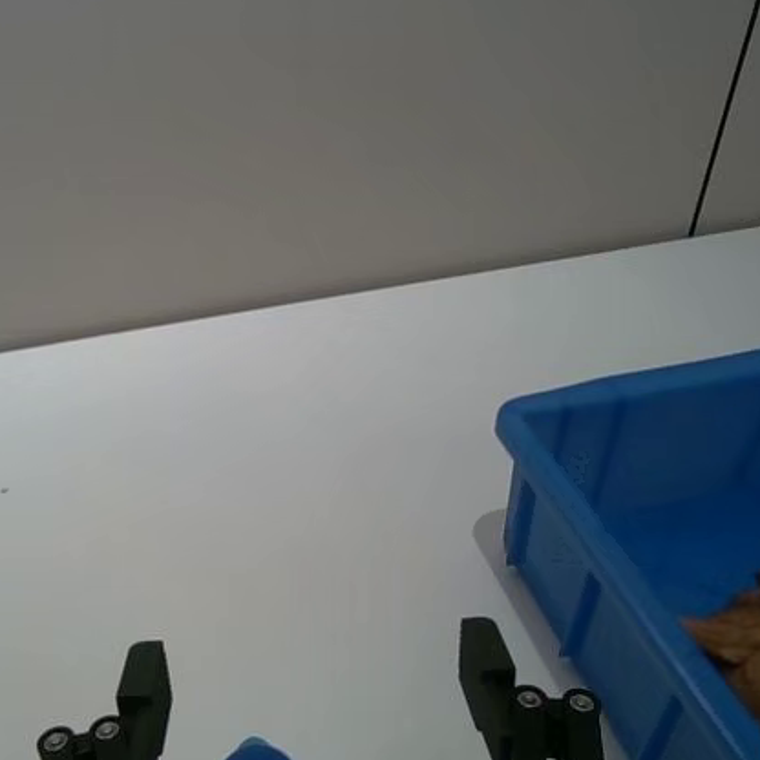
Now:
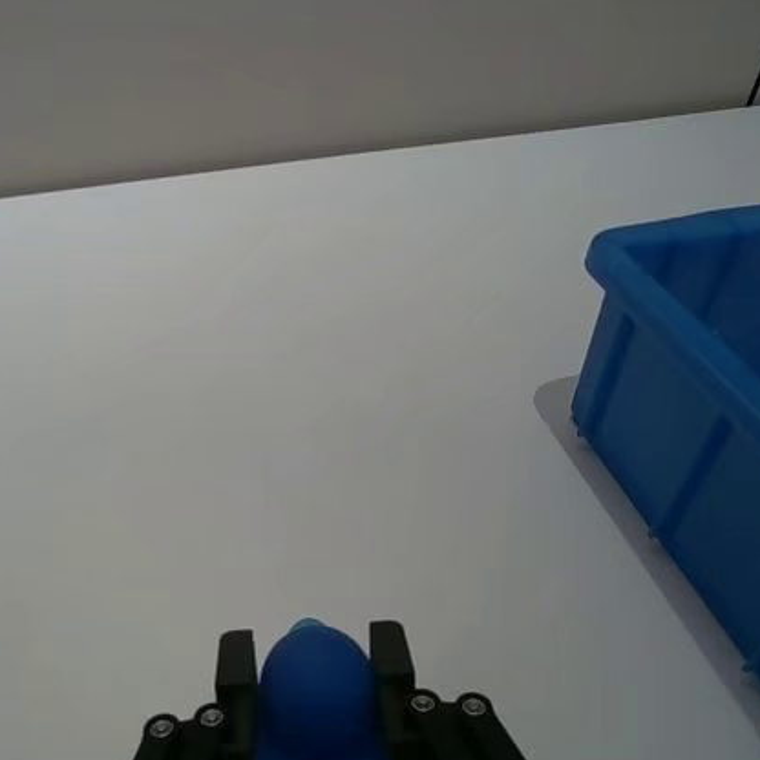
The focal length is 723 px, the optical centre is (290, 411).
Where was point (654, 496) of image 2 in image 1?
[563, 622]
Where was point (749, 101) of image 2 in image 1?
[691, 231]
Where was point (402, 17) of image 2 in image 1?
[370, 177]
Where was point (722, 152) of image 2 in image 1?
[663, 283]
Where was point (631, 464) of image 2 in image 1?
[546, 593]
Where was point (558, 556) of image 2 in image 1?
hidden
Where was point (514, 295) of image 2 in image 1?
[463, 427]
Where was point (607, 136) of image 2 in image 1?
[560, 268]
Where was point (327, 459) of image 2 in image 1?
[290, 585]
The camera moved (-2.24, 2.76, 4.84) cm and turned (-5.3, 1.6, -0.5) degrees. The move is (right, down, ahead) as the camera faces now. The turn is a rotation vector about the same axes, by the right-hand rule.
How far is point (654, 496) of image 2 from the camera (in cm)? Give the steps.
In image 1: (563, 622)
Lens distortion: small
With the camera's turn undone = (563, 622) rotated by (5.3, -1.6, 0.5) degrees = (533, 552)
Disparity in x = 533 - 654 = -121 px
Pixels from centre = 533 - 290 = 243 px
Depth = (focal length * move right - pixels from centre * move ahead) / disparity = (723 * (-2.24) - 243 * 4.84) / (-121) = (-1619.52 - 1176.12) / (-121) = -2795.64 / (-121) = 23.1 cm
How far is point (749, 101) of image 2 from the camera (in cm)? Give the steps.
In image 1: (691, 231)
Lens distortion: small
With the camera's turn undone = (691, 231) rotated by (5.3, -1.6, 0.5) degrees = (677, 165)
Disparity in x = 677 - 749 = -72 px
Pixels from centre = 677 - 290 = 387 px
Depth = (focal length * move right - pixels from centre * move ahead) / disparity = (723 * (-2.24) - 387 * 4.84) / (-72) = (-1619.52 - 1873.08) / (-72) = -3492.6 / (-72) = 48.5 cm
